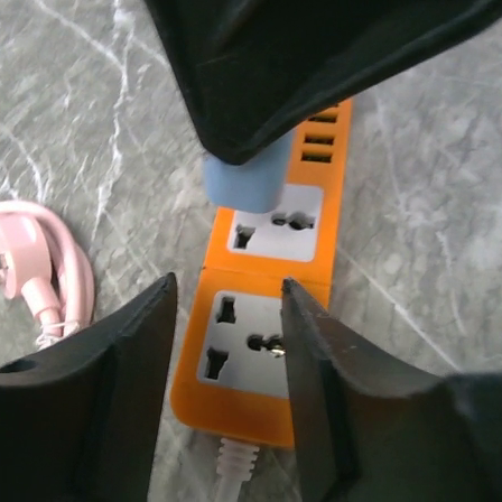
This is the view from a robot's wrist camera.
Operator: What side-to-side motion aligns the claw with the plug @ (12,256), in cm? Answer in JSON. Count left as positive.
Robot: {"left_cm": 9}
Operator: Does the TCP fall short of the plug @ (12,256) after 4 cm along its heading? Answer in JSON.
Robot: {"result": false}
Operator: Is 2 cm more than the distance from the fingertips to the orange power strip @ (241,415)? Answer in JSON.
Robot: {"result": false}
